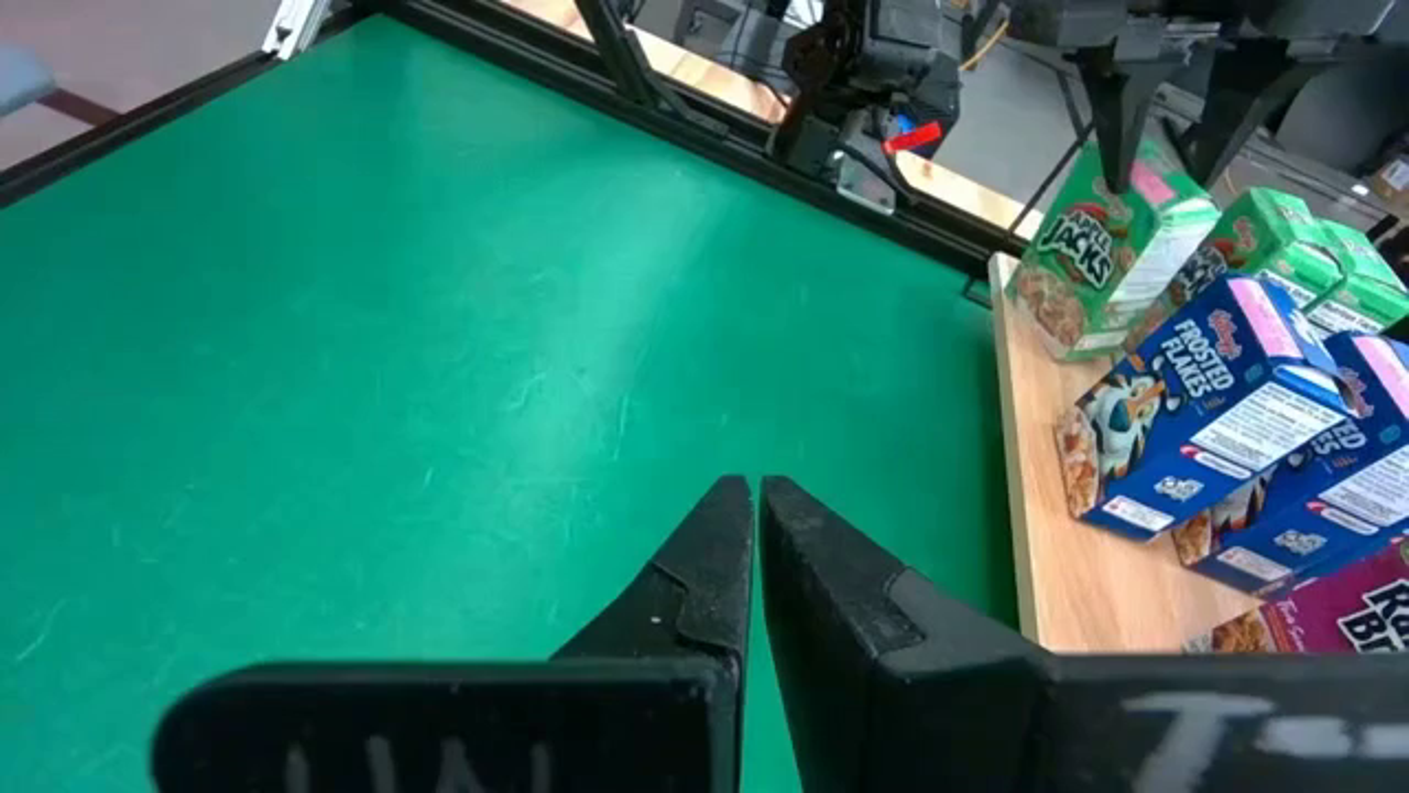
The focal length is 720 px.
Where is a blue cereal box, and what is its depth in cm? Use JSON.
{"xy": [1225, 393], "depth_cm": 30.4}
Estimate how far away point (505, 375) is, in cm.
37.1
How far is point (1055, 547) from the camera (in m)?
0.353
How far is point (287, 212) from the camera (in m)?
0.397
